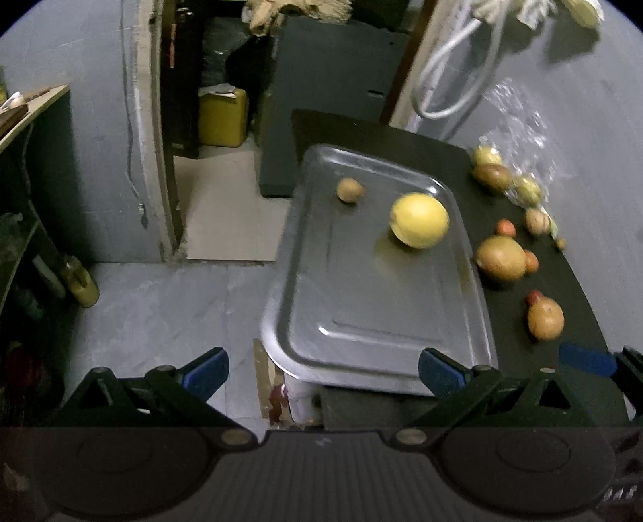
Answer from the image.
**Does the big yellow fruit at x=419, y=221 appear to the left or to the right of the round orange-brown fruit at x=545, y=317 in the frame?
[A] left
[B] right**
A

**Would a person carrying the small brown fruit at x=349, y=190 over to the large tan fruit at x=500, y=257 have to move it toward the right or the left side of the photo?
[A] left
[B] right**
B

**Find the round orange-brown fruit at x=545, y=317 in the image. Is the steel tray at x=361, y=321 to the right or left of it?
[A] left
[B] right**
A

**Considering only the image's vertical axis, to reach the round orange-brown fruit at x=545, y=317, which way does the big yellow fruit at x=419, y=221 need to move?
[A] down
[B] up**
A

